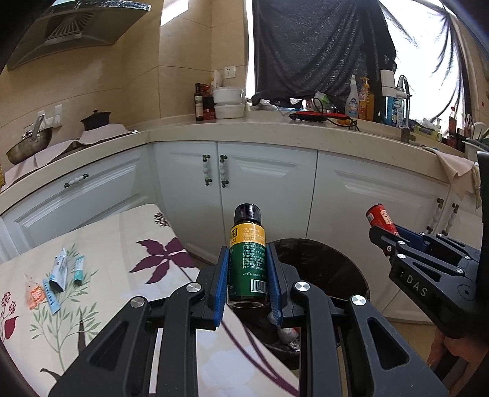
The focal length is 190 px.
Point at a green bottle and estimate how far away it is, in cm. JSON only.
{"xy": [248, 260], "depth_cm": 10.3}
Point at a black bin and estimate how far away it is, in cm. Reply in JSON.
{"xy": [336, 269], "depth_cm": 36.6}
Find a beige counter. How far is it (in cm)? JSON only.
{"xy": [244, 131], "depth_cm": 52.6}
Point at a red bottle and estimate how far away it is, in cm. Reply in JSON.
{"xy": [380, 217], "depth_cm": 15.3}
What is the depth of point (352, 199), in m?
0.472
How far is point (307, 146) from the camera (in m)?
0.454
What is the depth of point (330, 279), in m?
0.369
